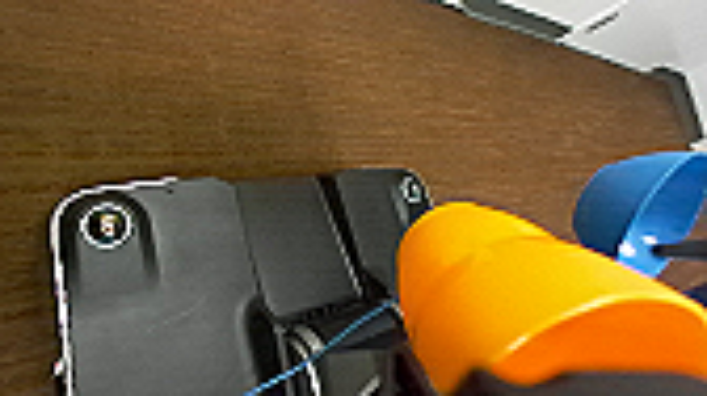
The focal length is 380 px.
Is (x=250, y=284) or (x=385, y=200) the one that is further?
(x=385, y=200)

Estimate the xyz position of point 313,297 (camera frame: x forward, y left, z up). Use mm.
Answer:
(613, 64, -161)

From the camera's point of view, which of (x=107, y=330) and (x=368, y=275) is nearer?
(x=107, y=330)

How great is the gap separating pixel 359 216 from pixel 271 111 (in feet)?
1.020

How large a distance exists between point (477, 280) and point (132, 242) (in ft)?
1.554

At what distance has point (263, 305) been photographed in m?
0.527

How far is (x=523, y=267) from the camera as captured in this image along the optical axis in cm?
13.7

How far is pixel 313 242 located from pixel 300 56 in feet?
1.655

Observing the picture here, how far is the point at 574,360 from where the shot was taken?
0.148m

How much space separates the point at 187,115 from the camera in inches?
30.20

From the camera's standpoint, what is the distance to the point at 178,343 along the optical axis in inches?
18.63

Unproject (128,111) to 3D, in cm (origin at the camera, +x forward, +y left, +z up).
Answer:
(73.1, 43.1, 16.4)

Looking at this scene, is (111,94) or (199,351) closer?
(199,351)

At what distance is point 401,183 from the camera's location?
0.795m

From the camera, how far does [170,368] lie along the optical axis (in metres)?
0.461

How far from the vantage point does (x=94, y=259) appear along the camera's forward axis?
0.457 meters

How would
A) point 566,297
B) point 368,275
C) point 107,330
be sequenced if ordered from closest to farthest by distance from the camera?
1. point 566,297
2. point 107,330
3. point 368,275

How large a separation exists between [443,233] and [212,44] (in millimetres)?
872

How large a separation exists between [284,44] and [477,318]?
92.9 centimetres

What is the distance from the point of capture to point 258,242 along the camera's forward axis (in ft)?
2.015

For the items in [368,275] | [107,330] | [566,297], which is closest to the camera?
[566,297]

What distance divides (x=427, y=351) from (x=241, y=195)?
21.78 inches

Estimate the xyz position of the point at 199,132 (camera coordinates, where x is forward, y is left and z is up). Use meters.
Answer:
(0.755, 0.303, 0.128)
